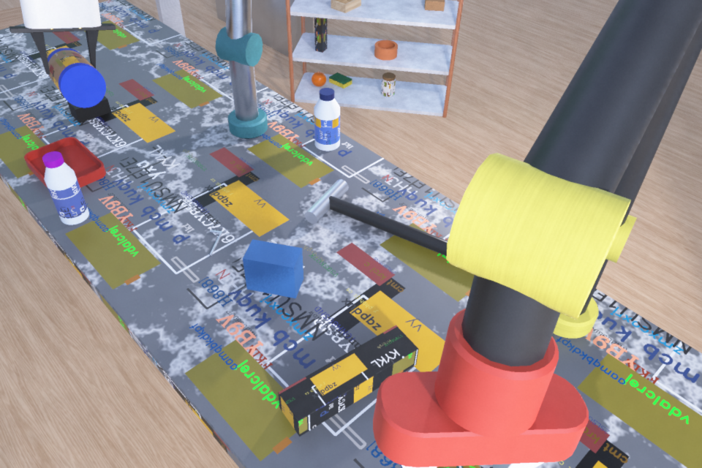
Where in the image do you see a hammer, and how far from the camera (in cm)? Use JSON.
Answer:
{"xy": [371, 219], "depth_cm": 105.5}

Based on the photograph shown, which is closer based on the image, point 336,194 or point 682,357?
point 682,357

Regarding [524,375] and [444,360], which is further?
[444,360]

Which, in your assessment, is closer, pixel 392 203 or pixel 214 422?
pixel 214 422

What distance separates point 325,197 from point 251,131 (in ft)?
0.91

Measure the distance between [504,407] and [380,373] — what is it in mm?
482

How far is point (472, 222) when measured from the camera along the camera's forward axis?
0.29 meters

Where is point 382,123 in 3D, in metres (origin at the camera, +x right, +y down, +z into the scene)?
(0.138, -0.493, 2.656)

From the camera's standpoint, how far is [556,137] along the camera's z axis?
0.31 metres

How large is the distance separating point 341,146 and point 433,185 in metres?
1.13

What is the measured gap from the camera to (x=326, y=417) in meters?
0.78

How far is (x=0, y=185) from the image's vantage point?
2.28 m

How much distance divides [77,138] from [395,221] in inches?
28.03

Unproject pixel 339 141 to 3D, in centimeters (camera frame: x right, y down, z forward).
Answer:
(-2.4, -19.4, 125.2)

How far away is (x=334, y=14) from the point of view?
247.9cm

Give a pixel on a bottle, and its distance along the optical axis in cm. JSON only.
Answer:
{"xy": [76, 77], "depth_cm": 74.3}

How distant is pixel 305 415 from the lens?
749 mm

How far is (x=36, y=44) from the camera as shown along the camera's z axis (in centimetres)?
77.1

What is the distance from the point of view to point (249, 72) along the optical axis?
1187 millimetres
